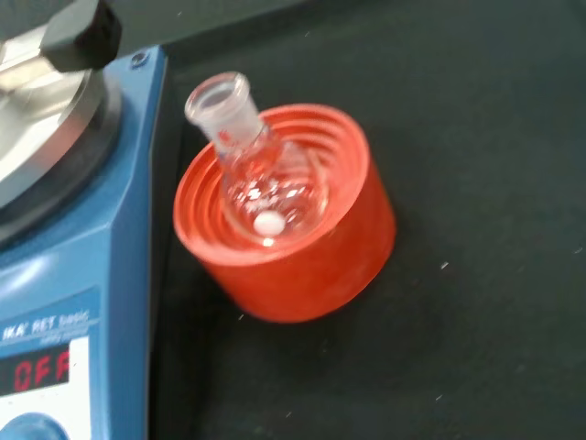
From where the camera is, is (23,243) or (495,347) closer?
(495,347)

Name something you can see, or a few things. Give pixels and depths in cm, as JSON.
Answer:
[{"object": "small white bead", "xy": [267, 223], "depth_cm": 23.7}]

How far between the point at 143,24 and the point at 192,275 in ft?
0.97

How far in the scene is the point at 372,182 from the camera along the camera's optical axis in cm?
23.8

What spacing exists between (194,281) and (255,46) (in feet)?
0.66

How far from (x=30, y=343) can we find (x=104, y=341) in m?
0.04

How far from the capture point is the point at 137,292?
24.7 centimetres

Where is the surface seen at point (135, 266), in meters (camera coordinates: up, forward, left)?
(-0.020, 0.251, 0.071)

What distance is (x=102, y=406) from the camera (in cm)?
21.1

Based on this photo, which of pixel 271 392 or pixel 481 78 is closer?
pixel 271 392

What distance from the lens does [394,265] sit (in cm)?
25.7

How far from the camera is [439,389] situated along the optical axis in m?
0.21

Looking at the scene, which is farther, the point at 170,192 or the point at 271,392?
the point at 170,192

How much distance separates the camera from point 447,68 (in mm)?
328

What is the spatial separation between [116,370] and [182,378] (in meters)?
0.04

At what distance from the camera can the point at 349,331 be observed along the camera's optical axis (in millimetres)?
243

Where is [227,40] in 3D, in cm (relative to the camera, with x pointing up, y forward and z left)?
(13.7, 42.7, 5.2)

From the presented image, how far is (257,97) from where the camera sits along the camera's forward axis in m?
0.37
